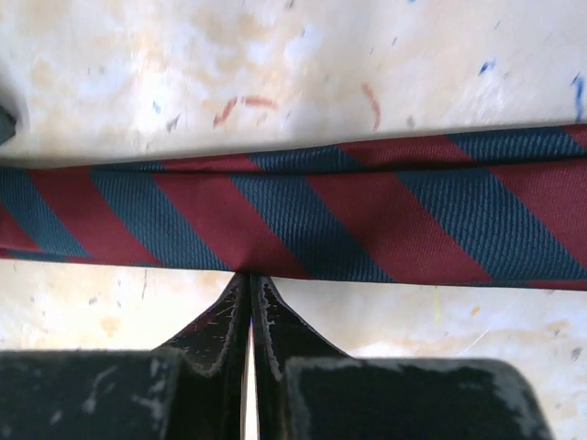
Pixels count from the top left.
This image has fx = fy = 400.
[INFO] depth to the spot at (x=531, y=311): 14 cm
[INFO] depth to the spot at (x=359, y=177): 12 cm
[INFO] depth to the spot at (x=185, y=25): 12 cm
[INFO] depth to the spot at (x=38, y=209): 14 cm
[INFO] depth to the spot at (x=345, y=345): 16 cm
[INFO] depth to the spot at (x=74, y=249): 15 cm
